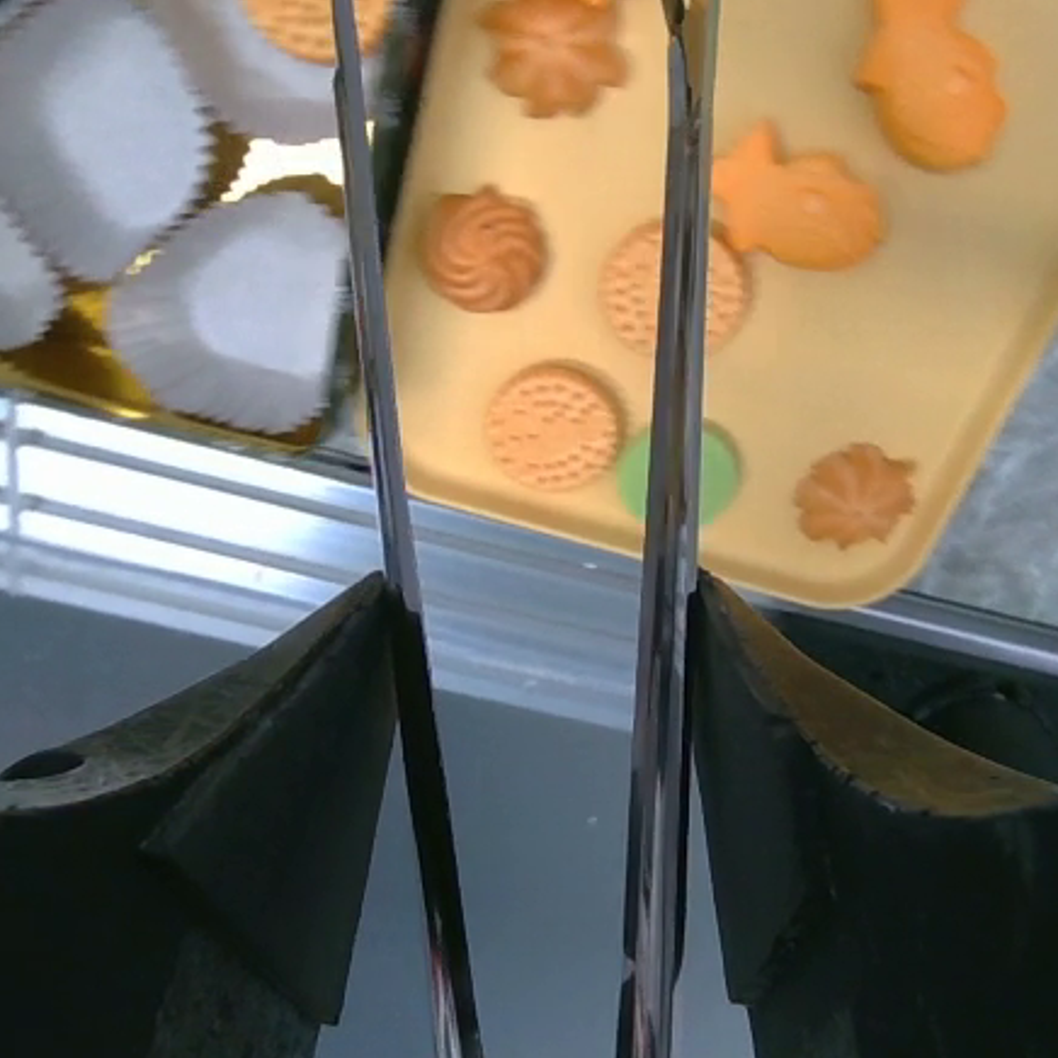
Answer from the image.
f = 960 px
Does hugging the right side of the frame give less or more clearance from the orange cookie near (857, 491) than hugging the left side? less
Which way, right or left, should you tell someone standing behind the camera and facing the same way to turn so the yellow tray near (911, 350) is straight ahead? right
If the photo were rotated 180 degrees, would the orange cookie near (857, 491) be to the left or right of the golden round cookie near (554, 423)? left
